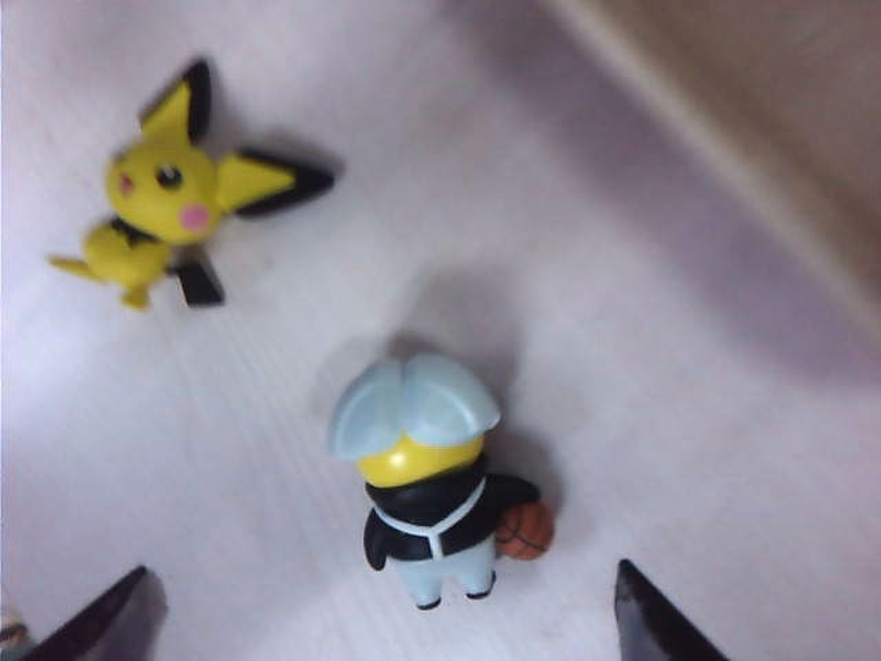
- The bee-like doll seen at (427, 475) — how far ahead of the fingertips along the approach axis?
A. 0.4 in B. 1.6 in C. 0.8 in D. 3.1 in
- B.
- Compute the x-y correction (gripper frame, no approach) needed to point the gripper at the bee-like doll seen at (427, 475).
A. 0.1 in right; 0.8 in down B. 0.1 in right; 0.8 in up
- A.
